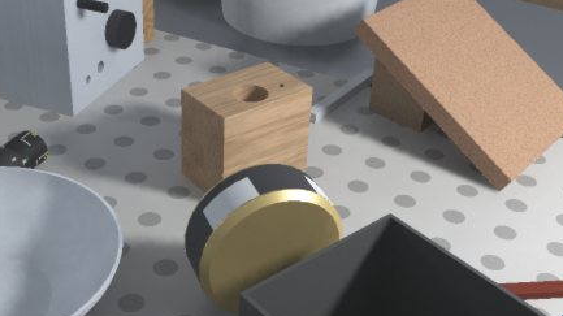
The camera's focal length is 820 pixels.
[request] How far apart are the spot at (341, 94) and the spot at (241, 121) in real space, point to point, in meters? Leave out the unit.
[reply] 0.17
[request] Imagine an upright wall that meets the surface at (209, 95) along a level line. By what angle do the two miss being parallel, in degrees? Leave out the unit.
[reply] 90
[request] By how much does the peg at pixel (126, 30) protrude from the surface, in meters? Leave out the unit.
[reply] 0.01
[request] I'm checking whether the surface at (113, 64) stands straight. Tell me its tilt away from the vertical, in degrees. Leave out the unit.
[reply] 0
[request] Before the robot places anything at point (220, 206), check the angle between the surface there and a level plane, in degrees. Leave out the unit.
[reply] 41
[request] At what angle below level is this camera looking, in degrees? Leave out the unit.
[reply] 33
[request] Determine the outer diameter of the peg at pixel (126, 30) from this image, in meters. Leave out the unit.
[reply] 0.03
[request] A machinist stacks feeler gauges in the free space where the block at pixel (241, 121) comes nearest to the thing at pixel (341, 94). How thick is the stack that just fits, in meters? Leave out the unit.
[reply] 0.05
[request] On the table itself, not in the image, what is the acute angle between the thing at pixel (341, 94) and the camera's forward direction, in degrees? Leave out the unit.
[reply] 33
